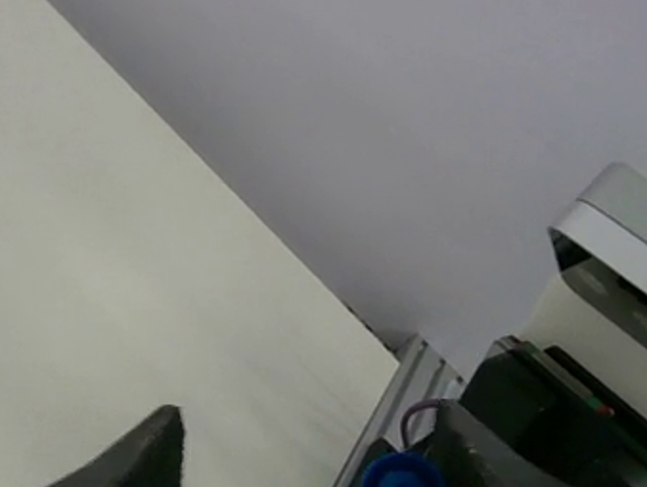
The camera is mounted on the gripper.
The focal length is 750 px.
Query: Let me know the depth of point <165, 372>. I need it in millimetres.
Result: The camera is 574 mm from point <165, 372>.
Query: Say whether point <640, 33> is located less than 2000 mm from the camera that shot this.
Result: Yes.
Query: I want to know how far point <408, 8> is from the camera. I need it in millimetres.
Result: Maybe 759 mm.
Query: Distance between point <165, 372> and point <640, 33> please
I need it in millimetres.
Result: That's roughly 515 mm.
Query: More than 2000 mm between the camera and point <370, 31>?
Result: No.
